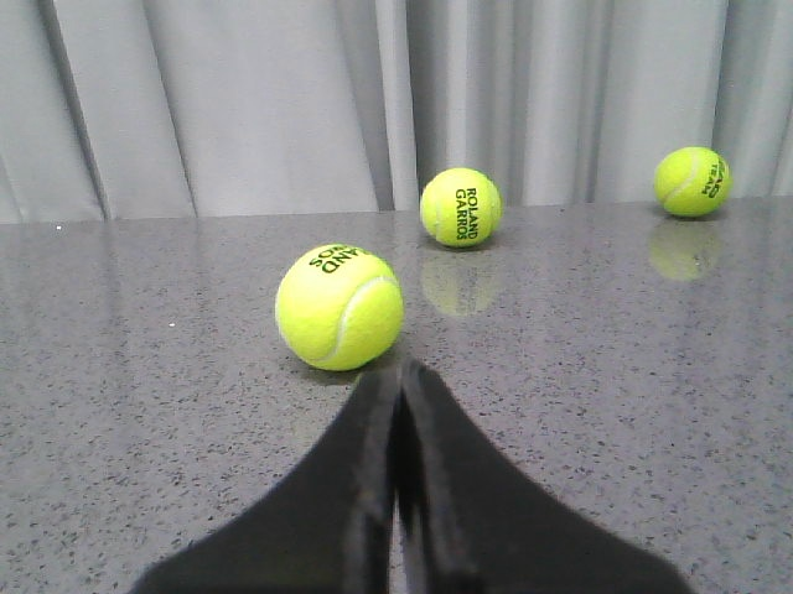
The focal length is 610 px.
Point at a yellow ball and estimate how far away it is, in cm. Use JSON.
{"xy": [461, 201], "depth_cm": 49.1}
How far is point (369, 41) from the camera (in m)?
0.611
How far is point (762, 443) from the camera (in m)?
0.262
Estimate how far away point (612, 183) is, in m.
0.658
